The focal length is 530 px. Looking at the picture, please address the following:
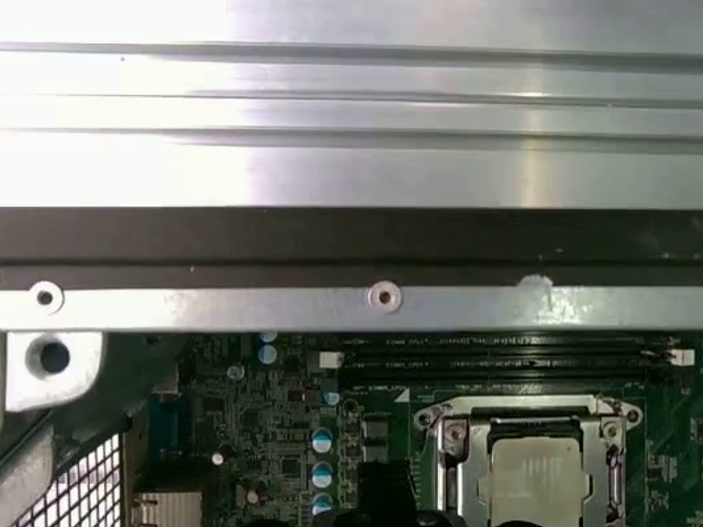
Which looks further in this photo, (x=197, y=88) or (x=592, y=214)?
(x=197, y=88)

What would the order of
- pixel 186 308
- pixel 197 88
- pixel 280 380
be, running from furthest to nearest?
pixel 197 88, pixel 280 380, pixel 186 308

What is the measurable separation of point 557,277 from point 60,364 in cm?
7.7

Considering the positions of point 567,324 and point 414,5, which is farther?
point 414,5

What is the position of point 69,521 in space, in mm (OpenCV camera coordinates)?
(-82, 75, 147)

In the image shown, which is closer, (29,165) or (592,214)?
(592,214)

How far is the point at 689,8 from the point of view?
0.257 meters

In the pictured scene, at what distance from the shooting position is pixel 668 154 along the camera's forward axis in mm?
262

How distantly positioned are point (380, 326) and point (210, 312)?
2.5 centimetres

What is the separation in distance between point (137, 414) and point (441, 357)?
125mm

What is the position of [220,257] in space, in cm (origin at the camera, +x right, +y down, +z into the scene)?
(-1.9, -0.1, 7.6)

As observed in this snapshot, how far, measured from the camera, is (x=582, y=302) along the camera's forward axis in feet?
0.260

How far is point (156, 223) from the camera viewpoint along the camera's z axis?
0.247 feet

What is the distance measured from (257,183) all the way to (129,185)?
60mm

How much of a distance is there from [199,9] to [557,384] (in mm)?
237

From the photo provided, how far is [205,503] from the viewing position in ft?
0.649

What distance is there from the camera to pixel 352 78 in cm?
25.1

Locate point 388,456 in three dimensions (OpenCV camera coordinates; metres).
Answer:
(0.016, 0.084, 0.226)

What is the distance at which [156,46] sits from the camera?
24.6cm

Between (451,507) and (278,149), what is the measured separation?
18.0 centimetres

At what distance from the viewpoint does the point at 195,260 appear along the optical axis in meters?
0.076

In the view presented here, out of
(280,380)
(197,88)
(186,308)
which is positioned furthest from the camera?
(197,88)

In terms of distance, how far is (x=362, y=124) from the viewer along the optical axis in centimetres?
25.3
